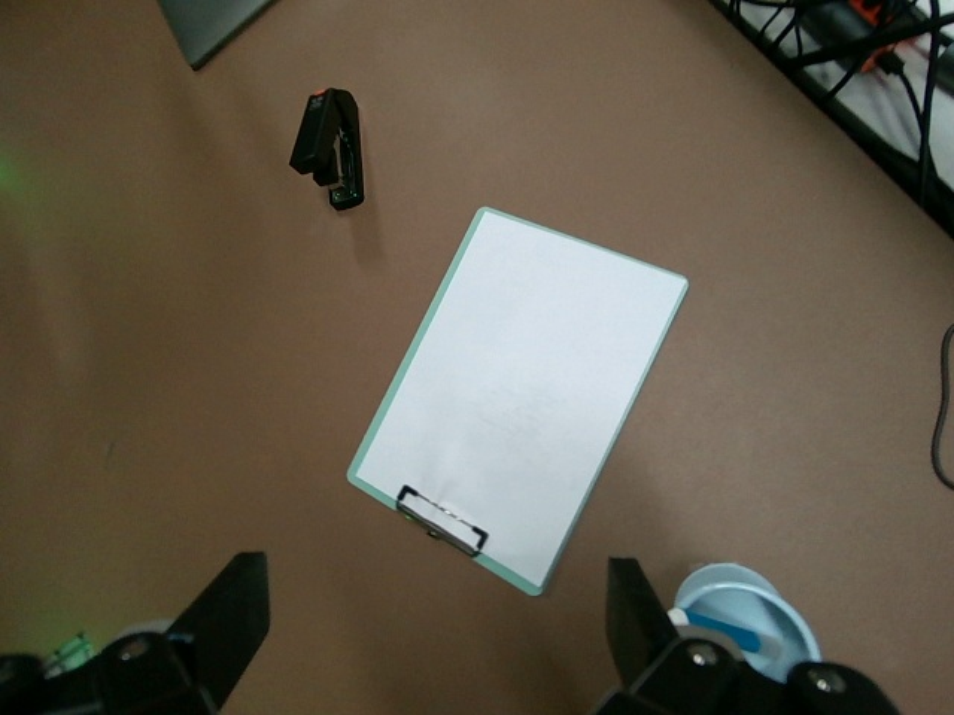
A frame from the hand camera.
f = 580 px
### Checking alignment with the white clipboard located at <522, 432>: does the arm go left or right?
Right.

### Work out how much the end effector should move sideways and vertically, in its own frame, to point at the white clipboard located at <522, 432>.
Right by 2.1 inches, down by 1.9 inches.

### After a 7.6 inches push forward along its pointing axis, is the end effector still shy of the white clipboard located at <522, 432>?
Yes.

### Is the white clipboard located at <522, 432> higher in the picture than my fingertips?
Yes.

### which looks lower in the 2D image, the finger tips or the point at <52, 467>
The finger tips.

